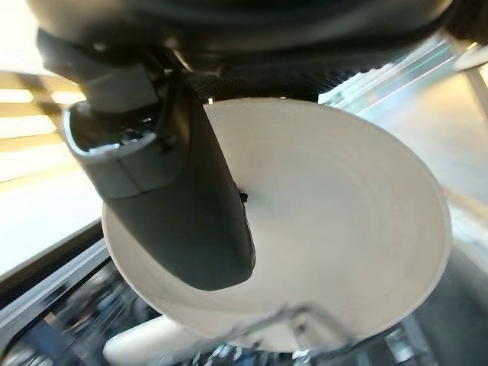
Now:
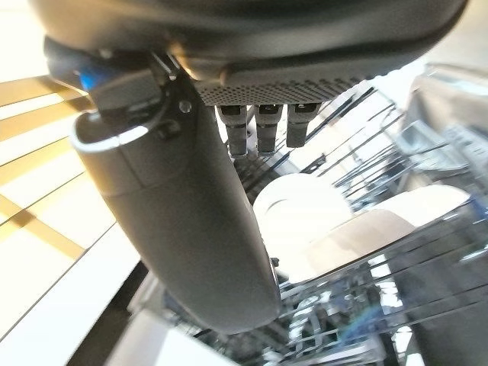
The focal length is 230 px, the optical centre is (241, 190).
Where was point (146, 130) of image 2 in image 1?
moved
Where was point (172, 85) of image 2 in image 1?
on the gripper
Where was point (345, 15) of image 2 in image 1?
on the gripper
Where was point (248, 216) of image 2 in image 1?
moved
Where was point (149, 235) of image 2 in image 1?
on the gripper
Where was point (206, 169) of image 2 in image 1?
on the gripper
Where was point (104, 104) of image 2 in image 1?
on the gripper
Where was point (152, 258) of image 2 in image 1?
on the gripper
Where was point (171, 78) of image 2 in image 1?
on the gripper
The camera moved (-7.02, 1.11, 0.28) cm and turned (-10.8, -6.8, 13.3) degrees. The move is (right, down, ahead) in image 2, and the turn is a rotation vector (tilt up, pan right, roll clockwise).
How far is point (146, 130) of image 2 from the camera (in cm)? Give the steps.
Match in image 1: it moved, so can't triangulate
Estimated depth: about 4.9 cm
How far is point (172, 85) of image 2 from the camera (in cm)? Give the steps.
Match in image 1: it moves with the camera, so can't triangulate
Estimated depth: about 5.1 cm
